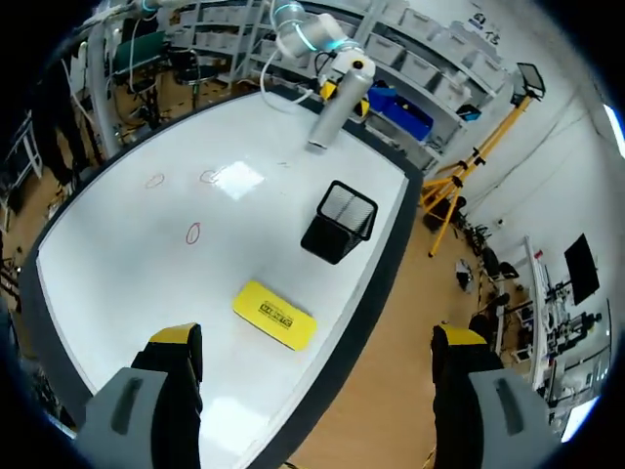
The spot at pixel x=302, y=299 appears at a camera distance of 29 cm.
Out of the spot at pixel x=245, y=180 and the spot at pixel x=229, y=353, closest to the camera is the spot at pixel x=229, y=353.
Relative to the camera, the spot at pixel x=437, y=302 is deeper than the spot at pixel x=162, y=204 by 113 cm.
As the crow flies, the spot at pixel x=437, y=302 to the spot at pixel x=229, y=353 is 166 cm.
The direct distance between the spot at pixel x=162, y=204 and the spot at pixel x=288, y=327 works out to 29 cm.
